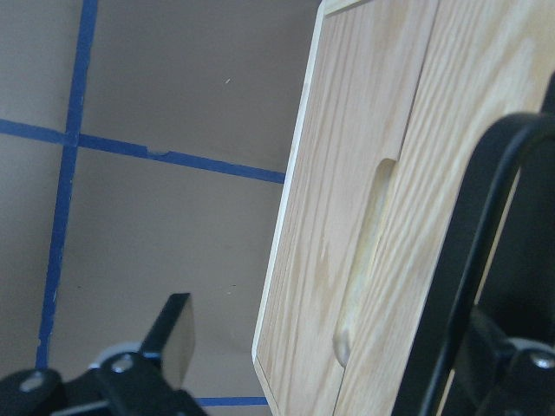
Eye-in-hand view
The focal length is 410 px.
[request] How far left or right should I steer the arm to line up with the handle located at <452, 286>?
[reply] Right: 4.0 centimeters
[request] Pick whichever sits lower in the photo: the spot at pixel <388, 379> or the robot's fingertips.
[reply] The spot at pixel <388, 379>
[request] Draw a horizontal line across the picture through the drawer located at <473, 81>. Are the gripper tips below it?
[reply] Yes
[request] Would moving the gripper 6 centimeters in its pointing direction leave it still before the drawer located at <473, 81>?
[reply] No
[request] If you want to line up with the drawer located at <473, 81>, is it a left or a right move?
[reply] Right
